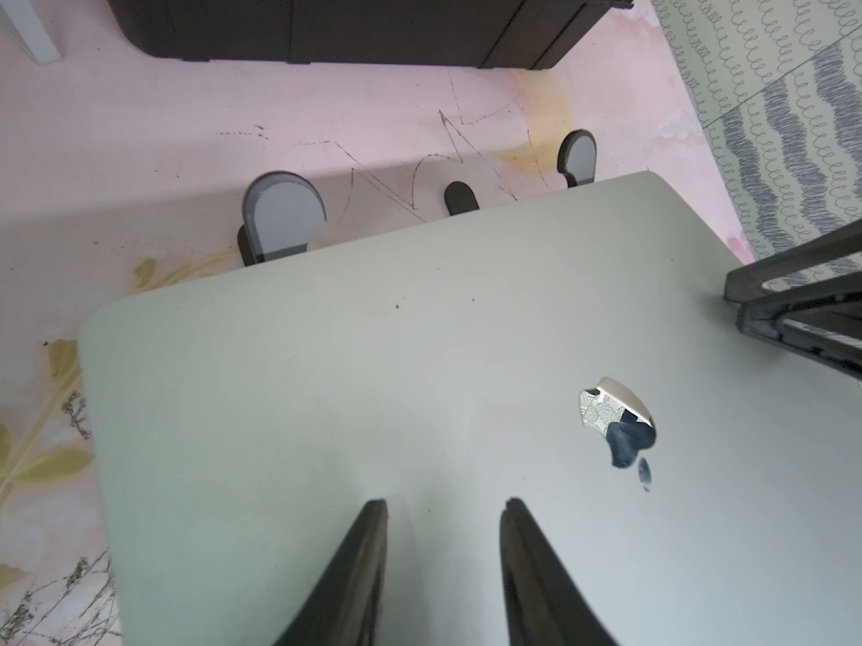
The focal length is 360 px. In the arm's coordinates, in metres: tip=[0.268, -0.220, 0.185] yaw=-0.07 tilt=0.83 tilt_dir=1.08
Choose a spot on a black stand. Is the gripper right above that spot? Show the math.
Black stand: at (283, 218)
Where the gripper would land: (422, 506)
Error right in the picture: about -0.049 m
Error up in the picture: about 0.094 m
Picture right, in the arm's axes = (cos(yaw), sin(yaw)) = (cos(-0.07), sin(-0.07)) = (0.998, -0.070)
Picture up, in the arm's axes = (-sin(yaw), cos(yaw)) = (0.070, 0.998)
Move = error right * picture right + error up * picture up = -0.049 * (0.998, -0.070) + 0.094 * (0.070, 0.998) = (-0.042, 0.097) m
Target = tip + move = (0.268, -0.220) + (-0.042, 0.097) = (0.226, -0.123) m
Length of the move = sqrt((-0.042)^2 + 0.097^2) = 0.106 m
Lined up (within 0.02 m)? 0.106 >= 0.02, so no
